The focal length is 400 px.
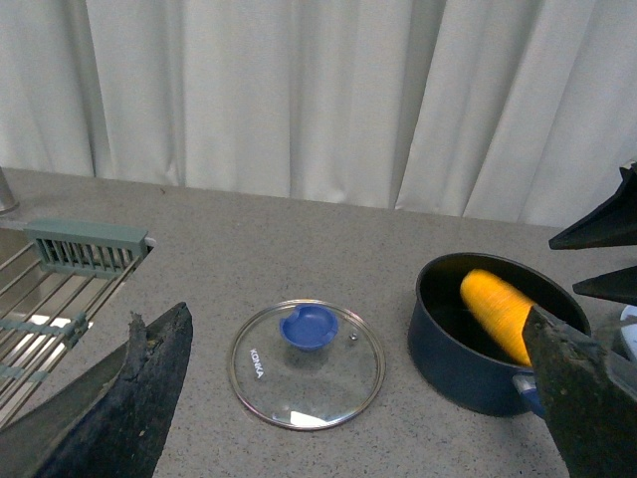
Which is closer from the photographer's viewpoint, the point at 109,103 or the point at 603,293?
the point at 603,293

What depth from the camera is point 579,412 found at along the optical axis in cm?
7.9

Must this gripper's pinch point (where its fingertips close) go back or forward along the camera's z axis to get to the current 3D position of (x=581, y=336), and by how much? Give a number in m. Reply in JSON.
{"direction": "back", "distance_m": 0.017}

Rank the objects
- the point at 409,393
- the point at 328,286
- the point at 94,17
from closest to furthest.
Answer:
the point at 409,393, the point at 328,286, the point at 94,17

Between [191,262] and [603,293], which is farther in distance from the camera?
[191,262]

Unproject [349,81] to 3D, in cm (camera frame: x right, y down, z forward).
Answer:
(5.0, -25.8, 62.4)

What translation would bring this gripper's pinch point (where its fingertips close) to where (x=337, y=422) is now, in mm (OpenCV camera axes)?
(9, 149, 272)

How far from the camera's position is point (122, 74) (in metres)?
0.65

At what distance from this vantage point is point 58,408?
0.06m

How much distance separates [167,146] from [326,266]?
1.287 feet

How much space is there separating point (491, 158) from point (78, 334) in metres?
0.66

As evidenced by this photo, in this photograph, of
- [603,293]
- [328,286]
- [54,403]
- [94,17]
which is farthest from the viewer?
[94,17]

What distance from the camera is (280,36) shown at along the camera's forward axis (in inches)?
23.43

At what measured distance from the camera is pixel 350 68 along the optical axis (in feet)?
2.01

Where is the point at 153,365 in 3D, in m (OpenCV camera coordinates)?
(-0.032, 0.024, 0.078)

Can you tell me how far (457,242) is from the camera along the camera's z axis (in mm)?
659

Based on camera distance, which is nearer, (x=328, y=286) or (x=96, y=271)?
(x=328, y=286)

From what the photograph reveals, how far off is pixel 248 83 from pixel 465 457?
588 mm

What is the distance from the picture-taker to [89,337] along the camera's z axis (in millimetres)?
451

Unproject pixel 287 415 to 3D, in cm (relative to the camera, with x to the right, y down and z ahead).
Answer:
(-3.0, 16.3, 37.9)

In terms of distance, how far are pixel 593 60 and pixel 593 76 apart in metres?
0.02

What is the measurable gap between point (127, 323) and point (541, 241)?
65.3 cm

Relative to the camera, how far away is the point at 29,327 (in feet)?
1.72

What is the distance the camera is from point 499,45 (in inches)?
22.92

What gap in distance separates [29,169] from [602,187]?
107.2 cm

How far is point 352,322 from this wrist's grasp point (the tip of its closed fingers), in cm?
39.5

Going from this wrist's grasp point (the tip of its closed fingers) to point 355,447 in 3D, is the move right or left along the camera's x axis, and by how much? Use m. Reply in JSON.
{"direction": "right", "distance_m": 0.024}
